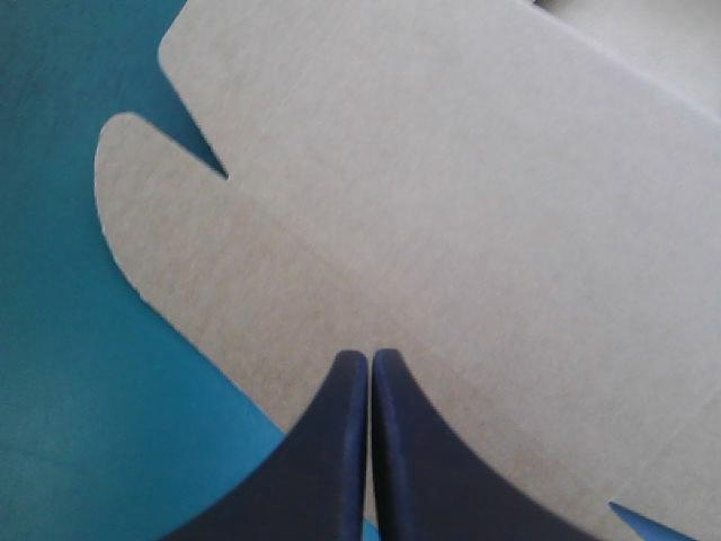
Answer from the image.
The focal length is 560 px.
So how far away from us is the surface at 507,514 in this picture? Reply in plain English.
It's roughly 6.4 cm from the lens.
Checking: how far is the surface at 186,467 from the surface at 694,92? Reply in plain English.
39.8 cm
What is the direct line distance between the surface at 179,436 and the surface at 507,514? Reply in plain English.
Close to 31.0 cm.
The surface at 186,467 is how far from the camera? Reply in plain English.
It's 32.9 cm away.
